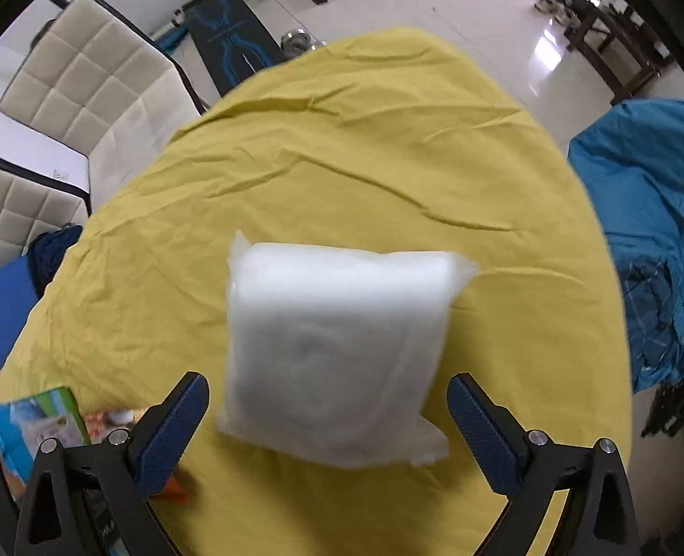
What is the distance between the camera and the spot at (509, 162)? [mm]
135 millimetres
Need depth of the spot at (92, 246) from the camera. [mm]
180 millimetres
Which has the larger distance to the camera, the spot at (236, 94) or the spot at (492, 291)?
the spot at (236, 94)
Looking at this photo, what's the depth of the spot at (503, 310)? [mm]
130 millimetres
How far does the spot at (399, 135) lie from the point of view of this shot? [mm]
145 millimetres
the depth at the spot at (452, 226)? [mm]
136 millimetres
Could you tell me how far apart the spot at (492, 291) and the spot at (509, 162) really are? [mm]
75 millimetres
